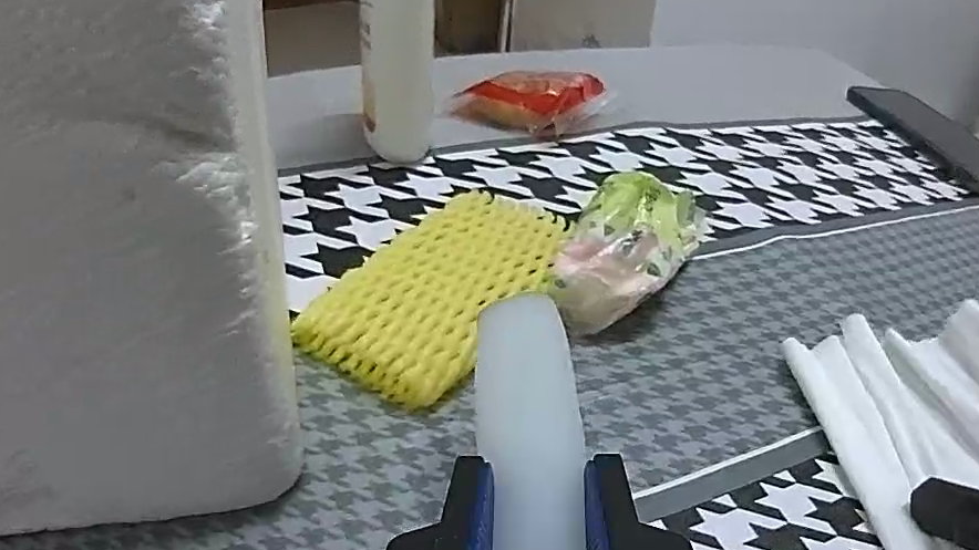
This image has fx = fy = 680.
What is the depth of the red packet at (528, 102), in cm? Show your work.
Physical size ≈ 8.6 cm
Opposite edges: (454, 102), (596, 102)
Apparent size = 596 - 454 = 142 px
Distance from the camera = focal length · physical size / apparent size = 680 · 8.6 / 142 = 41.2 cm
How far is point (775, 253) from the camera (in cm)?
30.7
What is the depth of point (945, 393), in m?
0.223
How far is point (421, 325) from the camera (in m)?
0.227
